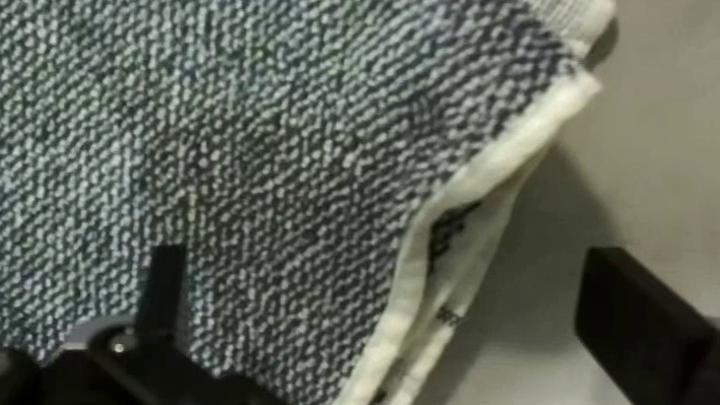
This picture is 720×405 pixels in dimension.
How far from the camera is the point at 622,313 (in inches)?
5.99

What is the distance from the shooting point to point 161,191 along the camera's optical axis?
0.18 meters

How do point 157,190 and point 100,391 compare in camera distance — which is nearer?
point 100,391

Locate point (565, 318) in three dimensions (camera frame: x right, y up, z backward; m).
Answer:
(0.053, -0.030, -0.199)

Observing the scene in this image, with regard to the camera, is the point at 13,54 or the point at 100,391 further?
the point at 13,54

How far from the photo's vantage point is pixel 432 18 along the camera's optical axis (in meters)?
0.15

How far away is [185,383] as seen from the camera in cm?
9.7

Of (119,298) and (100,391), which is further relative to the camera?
(119,298)

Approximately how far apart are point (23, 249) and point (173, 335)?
76mm

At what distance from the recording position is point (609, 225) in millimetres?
195

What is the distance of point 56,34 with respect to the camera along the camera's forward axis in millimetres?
168

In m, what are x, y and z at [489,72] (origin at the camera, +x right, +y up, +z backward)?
(0.024, 0.025, -0.144)

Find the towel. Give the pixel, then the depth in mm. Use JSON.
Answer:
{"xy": [97, 78], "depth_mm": 171}

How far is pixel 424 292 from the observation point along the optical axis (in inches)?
7.11

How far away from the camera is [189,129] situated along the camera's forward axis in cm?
17.5

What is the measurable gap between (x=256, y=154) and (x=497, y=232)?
0.203 feet

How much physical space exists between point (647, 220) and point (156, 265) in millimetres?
125

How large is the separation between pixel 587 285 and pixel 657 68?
0.06m
